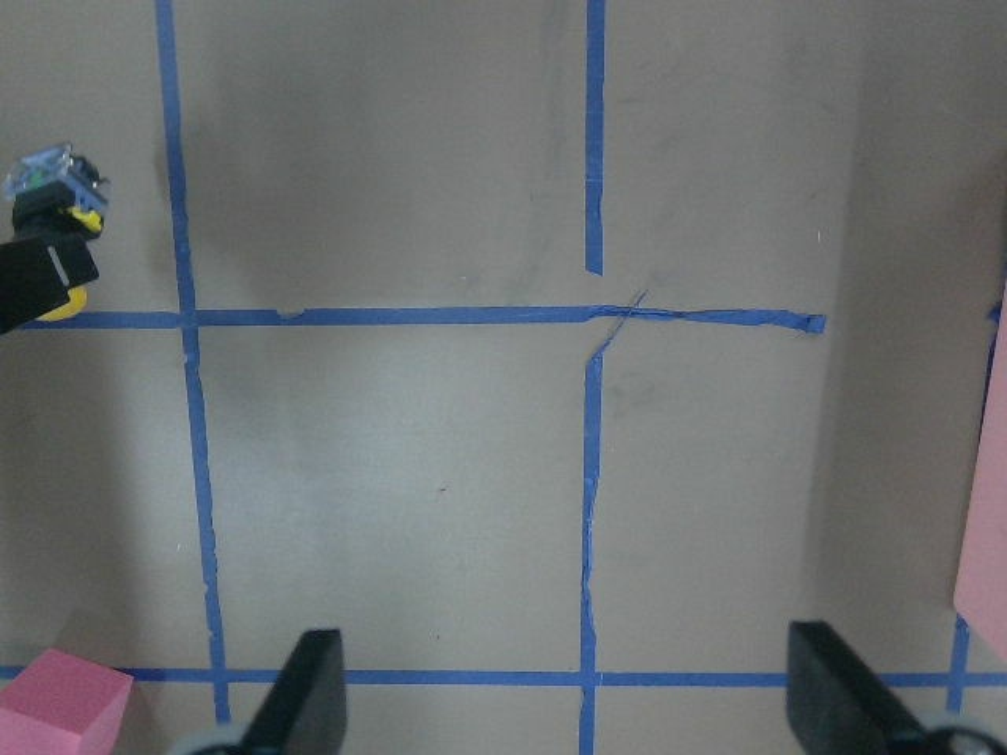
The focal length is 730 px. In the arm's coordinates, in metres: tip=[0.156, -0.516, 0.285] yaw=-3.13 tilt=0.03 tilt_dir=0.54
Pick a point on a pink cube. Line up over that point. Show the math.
Pink cube: at (65, 703)
Going straight down, the gripper lands at: (542, 420)
Error right in the image ≈ -0.290 m
Error up in the image ≈ -0.164 m
Image right, in the arm's axes = (cos(yaw), sin(yaw)) = (cos(-3.13), sin(-3.13)) = (-1.000, -0.012)
Image up, in the arm's axes = (-sin(yaw), cos(yaw)) = (0.012, -1.000)
Move = error right × image right + error up × image up = -0.290 × (-1.000, -0.012) + (-0.164) × (0.012, -1.000) = (0.288, 0.167) m
Goal = tip + move = (0.156, -0.516) + (0.288, 0.167) = (0.444, -0.349) m
Length of the move = √(0.288² + 0.167²) = 0.333 m
Lined up to begin with (within 0.02 m)? 0.333 ≥ 0.02, so no
